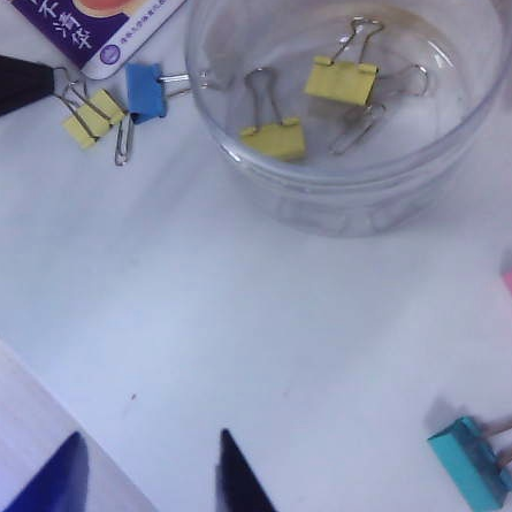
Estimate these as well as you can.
> Compared with the jaws, is the yellow clip at [339, 81] on the left or the right? Use a full sentence.
In this image, the yellow clip at [339, 81] sits on the gripper's right.
> How far is the yellow clip at [339, 81] from the tool's pointing line, up or down, in the wrist camera image? Use a full sentence.
In the gripper's frame, the yellow clip at [339, 81] sits relative to its pointing line, up or down, at 2.4 centimeters up.
> How far in front of the end effector tip, along its axis, is the yellow clip at [339, 81]? Use a full sentence.
Counting only the direction the gripper points, the yellow clip at [339, 81] is ahead of the jaw tips by 15.0 centimeters.
